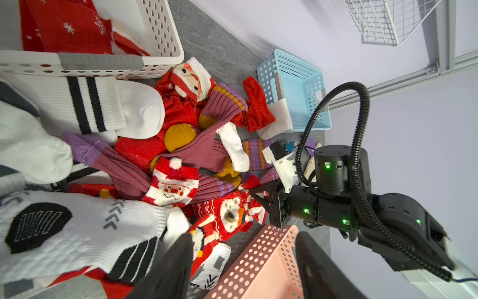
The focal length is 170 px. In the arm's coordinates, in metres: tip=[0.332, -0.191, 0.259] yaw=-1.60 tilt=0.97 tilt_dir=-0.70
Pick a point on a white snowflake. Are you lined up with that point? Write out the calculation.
White snowflake: at (67, 25)
Spot straight below the gripper: (148, 212)
Error right in the picture ~ -0.117 m
Error up in the picture ~ 0.218 m
Picture right, in the arm's axes = (cos(yaw), sin(yaw)) = (cos(-1.60), sin(-1.60)) = (-0.029, -1.000)
Picture up, in the arm's axes = (-sin(yaw), cos(yaw)) = (1.000, -0.029)
Move = error right * picture right + error up * picture up = -0.117 * (-0.029, -1.000) + 0.218 * (1.000, -0.029) = (0.221, 0.111) m
Target = tip + move = (0.332, -0.191) + (0.221, 0.111) = (0.553, -0.080) m
Length of the move = sqrt(0.221**2 + 0.111**2) = 0.247 m
Lined up (within 0.02 m)? 0.247 >= 0.02, so no
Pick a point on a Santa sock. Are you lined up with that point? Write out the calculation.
Santa sock: at (173, 189)
Spot straight below the gripper: (148, 212)
Error right in the picture ~ 0.033 m
Error up in the picture ~ 0.030 m
Picture right, in the arm's axes = (cos(yaw), sin(yaw)) = (cos(-1.60), sin(-1.60)) = (-0.029, -1.000)
Picture up, in the arm's axes = (-sin(yaw), cos(yaw)) = (1.000, -0.029)
Move = error right * picture right + error up * picture up = 0.033 * (-0.029, -1.000) + 0.030 * (1.000, -0.029) = (0.029, -0.034) m
Target = tip + move = (0.332, -0.191) + (0.029, -0.034) = (0.361, -0.225) m
Length of the move = sqrt(0.029**2 + (-0.034)**2) = 0.045 m
Lined up (within 0.02 m)? 0.045 >= 0.02, so no
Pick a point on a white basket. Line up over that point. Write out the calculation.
White basket: at (147, 17)
Spot straight below the gripper: (148, 212)
Error right in the picture ~ -0.034 m
Error up in the picture ~ 0.307 m
Picture right, in the arm's axes = (cos(yaw), sin(yaw)) = (cos(-1.60), sin(-1.60)) = (-0.029, -1.000)
Picture up, in the arm's axes = (-sin(yaw), cos(yaw)) = (1.000, -0.029)
Move = error right * picture right + error up * picture up = -0.034 * (-0.029, -1.000) + 0.307 * (1.000, -0.029) = (0.308, 0.025) m
Target = tip + move = (0.332, -0.191) + (0.308, 0.025) = (0.640, -0.166) m
Length of the move = sqrt(0.308**2 + 0.025**2) = 0.309 m
Lined up before moving (within 0.02 m)? 0.309 >= 0.02, so no
